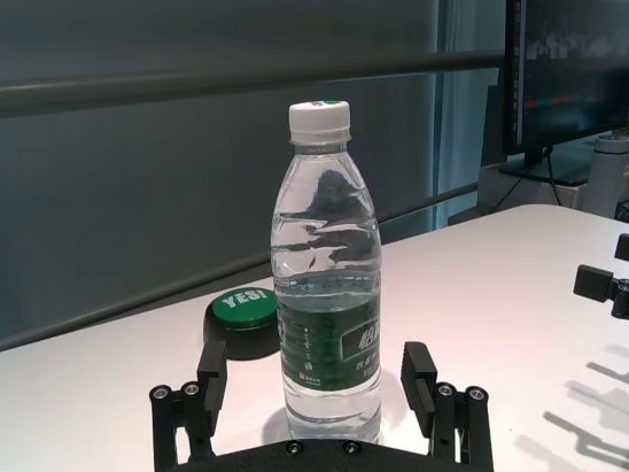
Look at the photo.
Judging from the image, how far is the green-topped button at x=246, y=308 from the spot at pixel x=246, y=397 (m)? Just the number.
0.084
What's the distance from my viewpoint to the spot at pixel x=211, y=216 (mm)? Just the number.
1037
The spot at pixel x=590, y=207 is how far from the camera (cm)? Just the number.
105.9
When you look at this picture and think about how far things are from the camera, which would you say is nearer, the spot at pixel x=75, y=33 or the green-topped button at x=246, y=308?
green-topped button at x=246, y=308
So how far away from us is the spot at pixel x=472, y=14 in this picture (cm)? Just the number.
140.8
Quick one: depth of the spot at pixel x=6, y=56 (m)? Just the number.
0.719
